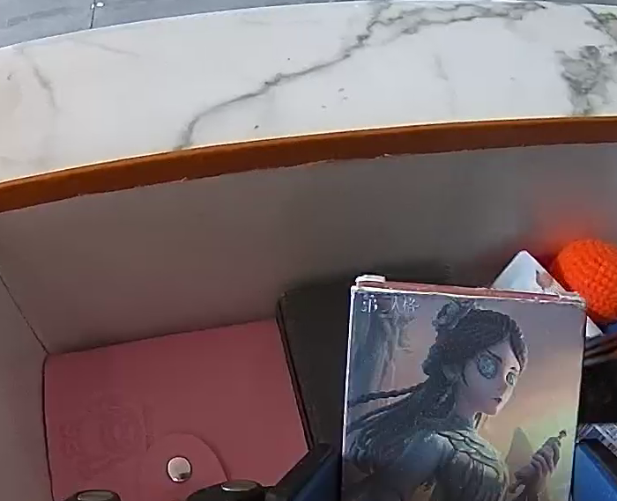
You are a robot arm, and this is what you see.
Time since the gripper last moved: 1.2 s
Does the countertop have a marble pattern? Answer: Yes, with grey veins
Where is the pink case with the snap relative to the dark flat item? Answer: The pink case is next to the dark flat item, on its left.
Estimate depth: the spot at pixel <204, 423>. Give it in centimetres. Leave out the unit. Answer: 24.7
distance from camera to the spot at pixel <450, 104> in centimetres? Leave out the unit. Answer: 38.5
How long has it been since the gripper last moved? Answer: It has been 1.2 s since the gripper last moved.
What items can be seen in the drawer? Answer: Pink snap case, illustrated box, dark flat item, orange knitted object, white card
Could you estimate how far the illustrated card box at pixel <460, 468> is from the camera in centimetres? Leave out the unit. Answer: 14.0
